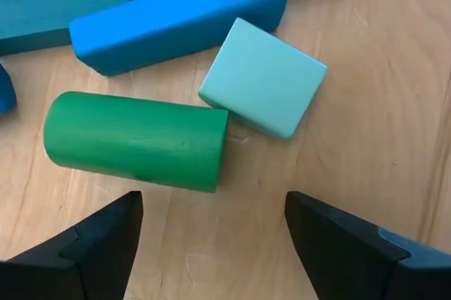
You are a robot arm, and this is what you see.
Given the light blue cube at (262, 78), is the green cylinder left or right of it in the image? Answer in JSON. Answer: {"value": "left"}
With fingers that open to 9 centimeters, is the light blue cube at (262, 78) narrow enough for the gripper to close around it? Answer in JSON. Answer: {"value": true}
Does the green cylinder need to move down or up in the image so that it reaches the light blue cube at (262, 78)? Answer in JSON. Answer: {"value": "up"}
